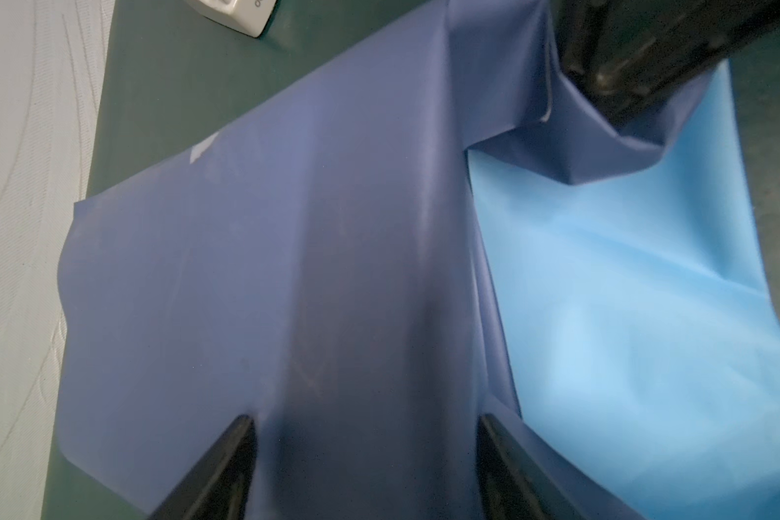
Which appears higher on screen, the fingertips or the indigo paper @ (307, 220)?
The indigo paper @ (307, 220) is higher in the photo.
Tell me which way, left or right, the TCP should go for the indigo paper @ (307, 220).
Pretty sure it's left.
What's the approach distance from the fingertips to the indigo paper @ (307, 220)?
About 2.4 cm, forward only.
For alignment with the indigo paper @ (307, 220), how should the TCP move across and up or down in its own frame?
It's 1.5 cm left and 5.3 cm up in the gripper's frame.
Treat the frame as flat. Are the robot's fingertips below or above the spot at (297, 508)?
In the frame, the robot's fingertips are above the spot at (297, 508).
